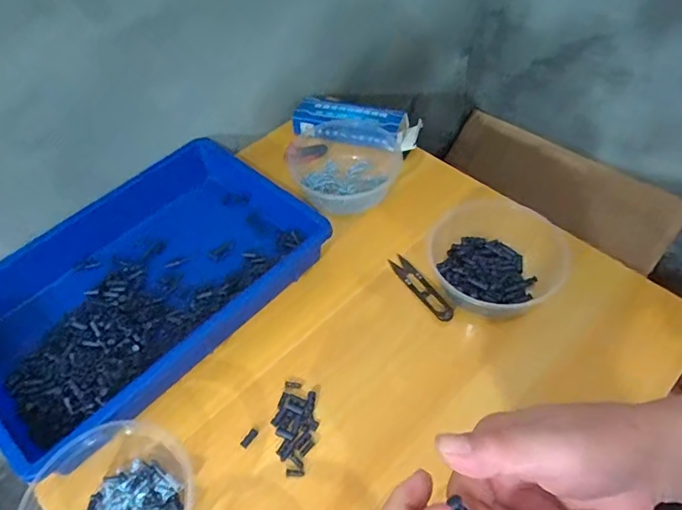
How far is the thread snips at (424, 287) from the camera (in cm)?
57.6
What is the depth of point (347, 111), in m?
0.712
